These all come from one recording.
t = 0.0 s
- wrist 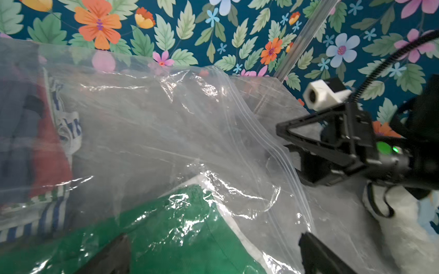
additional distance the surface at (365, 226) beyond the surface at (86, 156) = 10.9 cm.
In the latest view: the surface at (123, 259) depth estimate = 8.9 cm.
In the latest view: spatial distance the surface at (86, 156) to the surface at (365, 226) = 52.0 cm.
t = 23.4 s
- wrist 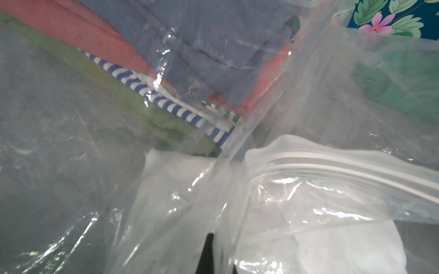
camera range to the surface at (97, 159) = 15.2 cm.
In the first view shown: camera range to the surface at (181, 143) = 31.0 cm.
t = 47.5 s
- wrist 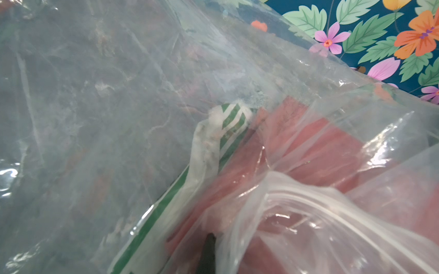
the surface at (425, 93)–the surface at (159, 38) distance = 50.4 cm.
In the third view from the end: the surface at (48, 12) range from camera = 28.1 cm.
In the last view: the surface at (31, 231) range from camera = 12.6 cm.
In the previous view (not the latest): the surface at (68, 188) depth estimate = 13.9 cm.
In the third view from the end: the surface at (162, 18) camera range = 36.1 cm.
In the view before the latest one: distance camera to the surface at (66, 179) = 14.1 cm.
